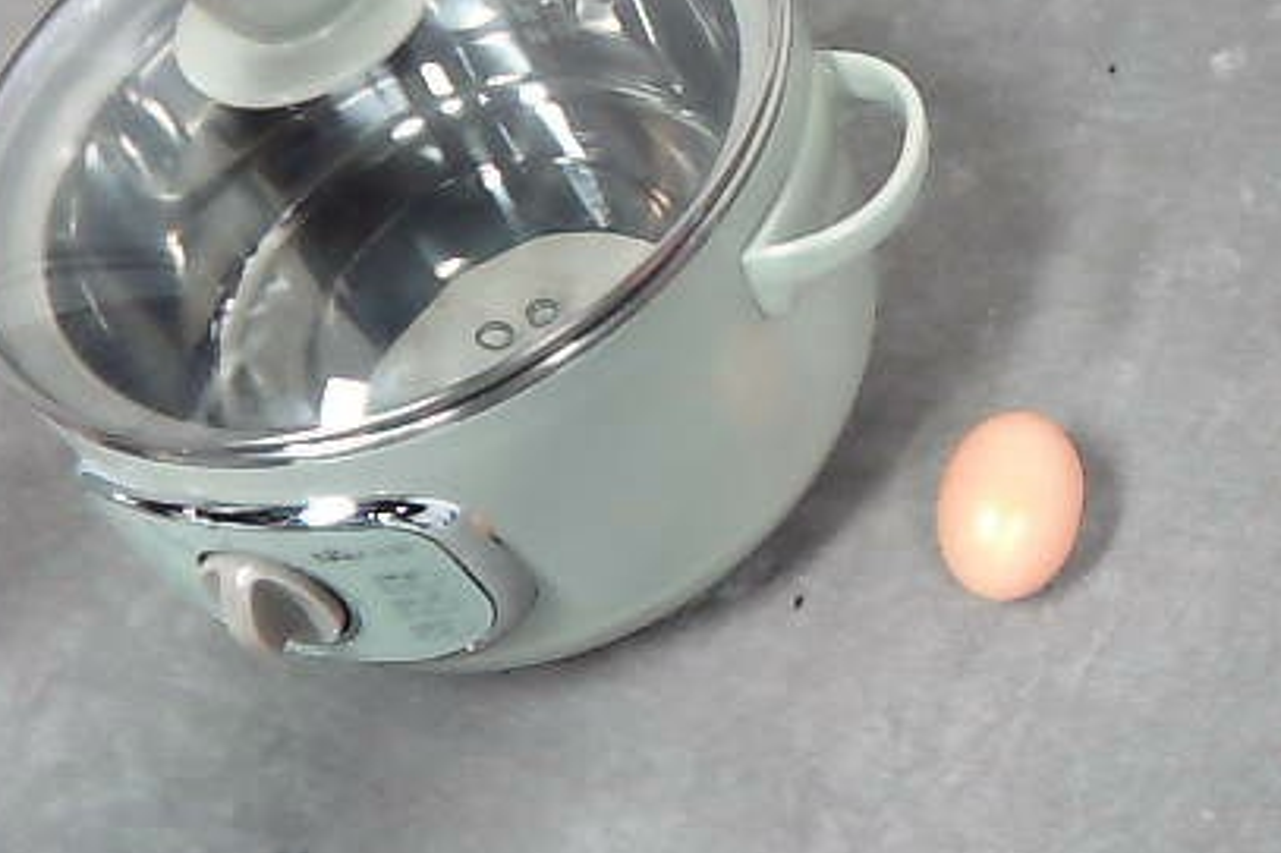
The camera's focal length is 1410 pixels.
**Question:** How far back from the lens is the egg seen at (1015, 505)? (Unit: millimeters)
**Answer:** 404 millimeters

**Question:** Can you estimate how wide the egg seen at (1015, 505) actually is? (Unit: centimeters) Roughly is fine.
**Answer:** 4 centimeters

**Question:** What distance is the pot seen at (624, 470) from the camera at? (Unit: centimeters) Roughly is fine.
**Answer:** 36 centimeters

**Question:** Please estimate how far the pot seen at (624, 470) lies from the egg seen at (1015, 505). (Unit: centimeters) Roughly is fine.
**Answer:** 11 centimeters

